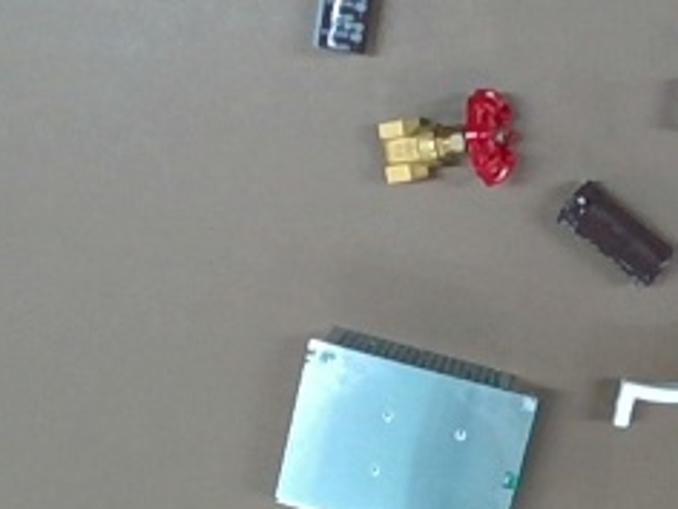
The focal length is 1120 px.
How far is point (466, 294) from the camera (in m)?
0.640
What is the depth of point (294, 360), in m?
0.655
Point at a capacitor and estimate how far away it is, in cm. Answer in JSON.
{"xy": [616, 234], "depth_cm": 60.7}
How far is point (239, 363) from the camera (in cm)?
65.8
